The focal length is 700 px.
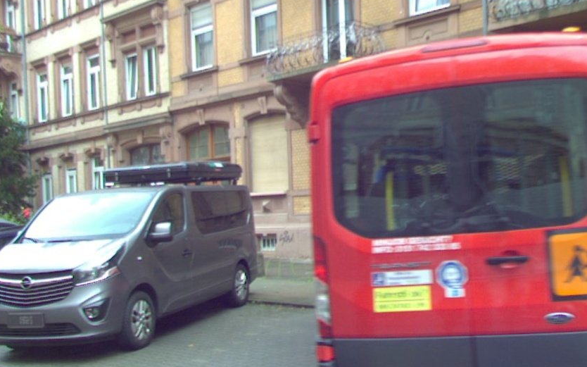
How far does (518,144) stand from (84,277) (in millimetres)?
5264

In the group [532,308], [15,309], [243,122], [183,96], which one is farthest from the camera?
[183,96]

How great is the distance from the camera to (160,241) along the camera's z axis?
867cm

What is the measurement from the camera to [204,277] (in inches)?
387

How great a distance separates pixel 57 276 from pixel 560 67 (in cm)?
591

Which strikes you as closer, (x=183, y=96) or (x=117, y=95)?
(x=183, y=96)

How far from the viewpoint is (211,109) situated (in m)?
21.3

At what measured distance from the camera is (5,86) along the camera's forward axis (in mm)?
30869

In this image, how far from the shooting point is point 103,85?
993 inches

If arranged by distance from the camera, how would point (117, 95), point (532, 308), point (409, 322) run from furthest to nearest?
point (117, 95) → point (409, 322) → point (532, 308)

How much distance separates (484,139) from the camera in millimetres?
3990

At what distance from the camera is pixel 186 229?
9627mm

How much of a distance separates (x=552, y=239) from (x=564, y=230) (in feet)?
0.28

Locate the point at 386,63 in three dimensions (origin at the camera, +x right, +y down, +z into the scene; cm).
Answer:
(55, -69, 420)

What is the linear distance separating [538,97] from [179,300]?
250 inches

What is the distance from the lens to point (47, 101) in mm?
28247

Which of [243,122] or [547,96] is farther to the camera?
[243,122]

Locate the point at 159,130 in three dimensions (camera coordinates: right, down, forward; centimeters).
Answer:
(-430, -162, 2296)

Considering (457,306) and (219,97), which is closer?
(457,306)

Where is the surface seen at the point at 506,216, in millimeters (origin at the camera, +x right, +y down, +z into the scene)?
(1202, 181, 3900)

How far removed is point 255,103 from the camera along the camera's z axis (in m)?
20.0

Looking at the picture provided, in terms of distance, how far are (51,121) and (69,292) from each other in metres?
22.0

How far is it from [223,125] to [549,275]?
1774 cm
